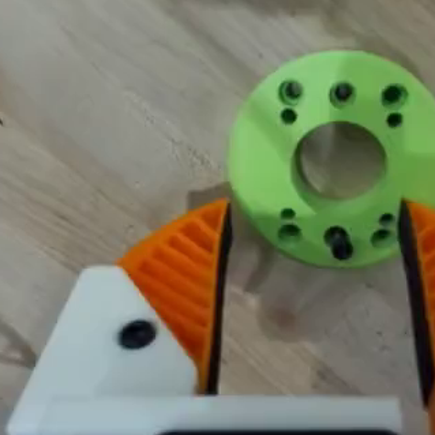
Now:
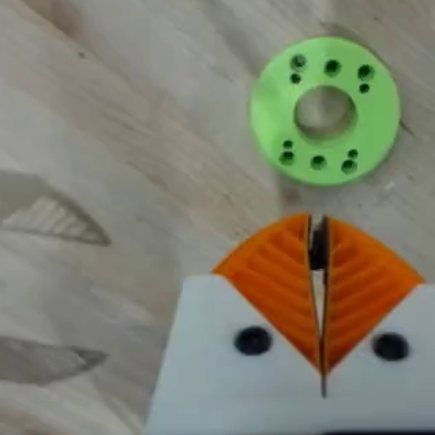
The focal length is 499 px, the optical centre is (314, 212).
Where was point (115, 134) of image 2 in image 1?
[45, 225]
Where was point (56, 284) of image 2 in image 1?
out of view
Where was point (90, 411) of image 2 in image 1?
out of view
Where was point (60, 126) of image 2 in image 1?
out of view
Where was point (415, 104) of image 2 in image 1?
out of view
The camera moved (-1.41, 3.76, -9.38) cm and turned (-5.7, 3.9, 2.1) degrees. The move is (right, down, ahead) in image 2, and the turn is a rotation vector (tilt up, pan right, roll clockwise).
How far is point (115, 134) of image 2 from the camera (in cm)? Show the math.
In image 1: (45, 225)
Lens distortion: small
Without the rotation = (45, 225) rotated by (5.7, -3.9, -2.1) degrees = (-1, 186)
Disparity in x = -1 - 115 = -116 px
Pixels from centre = -1 - 314 = -315 px
Depth = (focal length * move right - pixels from centre * move ahead) / disparity = (499 * (-1.41) - (-315) * (-9.38)) / (-116) = (-703.59 - 2954.7) / (-116) = -3658.29 / (-116) = 31.5 cm
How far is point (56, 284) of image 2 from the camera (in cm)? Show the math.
In image 1: out of view, so can't triangulate
Depth: about 36.1 cm
